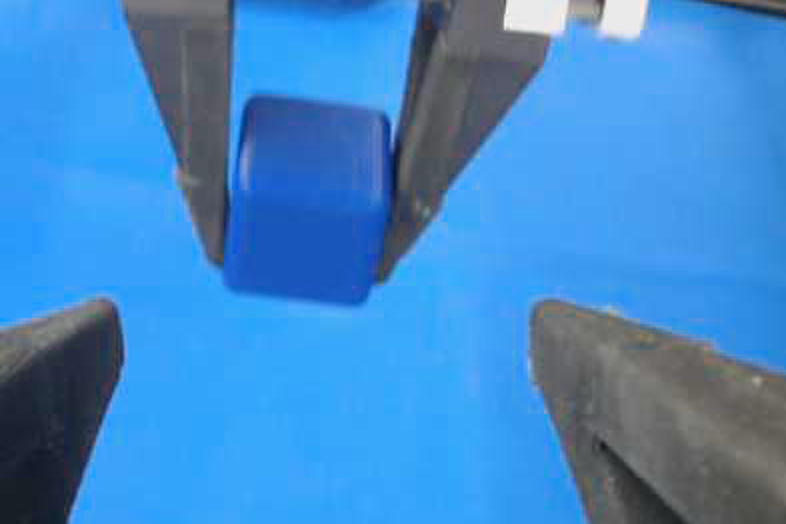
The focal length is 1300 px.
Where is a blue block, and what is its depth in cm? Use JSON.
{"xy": [305, 201], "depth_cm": 25.5}
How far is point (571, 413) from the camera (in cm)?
14.2
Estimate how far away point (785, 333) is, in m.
0.576
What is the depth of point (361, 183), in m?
0.258
